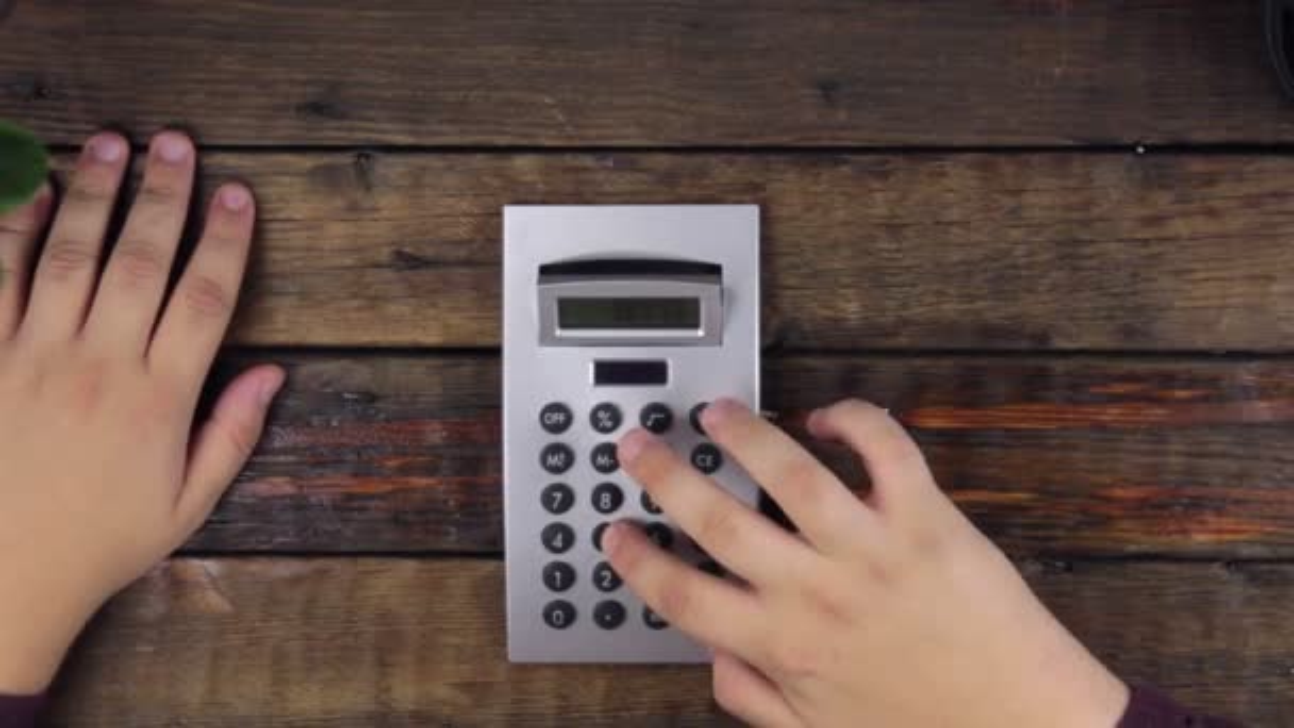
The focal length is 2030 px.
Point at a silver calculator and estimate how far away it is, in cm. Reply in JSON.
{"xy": [601, 384], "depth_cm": 69.3}
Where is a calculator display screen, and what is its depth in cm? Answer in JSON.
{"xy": [628, 313], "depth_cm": 68.7}
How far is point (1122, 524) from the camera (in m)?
0.707
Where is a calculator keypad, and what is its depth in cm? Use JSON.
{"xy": [607, 507], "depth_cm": 69.4}
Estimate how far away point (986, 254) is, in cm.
70.3
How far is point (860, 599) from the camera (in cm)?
63.9
